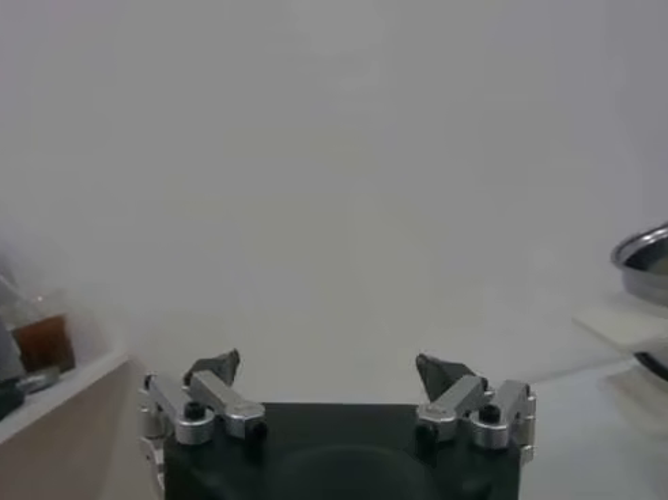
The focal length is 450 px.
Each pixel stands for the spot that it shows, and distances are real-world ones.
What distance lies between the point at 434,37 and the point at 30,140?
0.635m

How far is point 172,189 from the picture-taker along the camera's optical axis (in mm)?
673

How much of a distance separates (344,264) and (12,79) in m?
0.598

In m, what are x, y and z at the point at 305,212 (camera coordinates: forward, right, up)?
(0.663, -0.043, 0.055)

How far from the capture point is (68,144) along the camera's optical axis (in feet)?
2.225

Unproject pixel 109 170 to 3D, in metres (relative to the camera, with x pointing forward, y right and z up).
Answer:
(0.677, -0.349, 0.124)

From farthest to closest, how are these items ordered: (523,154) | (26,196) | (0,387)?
(26,196), (523,154), (0,387)

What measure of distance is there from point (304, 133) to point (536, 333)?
1.457 ft

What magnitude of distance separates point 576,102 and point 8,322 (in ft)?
2.831

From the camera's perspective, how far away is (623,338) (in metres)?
0.274

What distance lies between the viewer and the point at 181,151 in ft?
2.189

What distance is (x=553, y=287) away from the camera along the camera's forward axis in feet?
2.133

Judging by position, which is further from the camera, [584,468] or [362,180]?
[362,180]

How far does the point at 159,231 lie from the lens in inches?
26.79

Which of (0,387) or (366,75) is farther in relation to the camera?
(366,75)

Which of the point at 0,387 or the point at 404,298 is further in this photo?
the point at 404,298

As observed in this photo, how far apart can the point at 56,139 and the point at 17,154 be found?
0.073m

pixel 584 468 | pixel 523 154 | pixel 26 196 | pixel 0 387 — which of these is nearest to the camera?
pixel 584 468

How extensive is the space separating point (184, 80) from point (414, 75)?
0.338m

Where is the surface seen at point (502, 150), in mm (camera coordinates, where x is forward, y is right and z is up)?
(636, 235, 140)

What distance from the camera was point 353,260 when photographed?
665 millimetres

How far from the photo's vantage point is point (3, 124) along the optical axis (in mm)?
683

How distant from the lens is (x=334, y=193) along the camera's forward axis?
2.158 ft
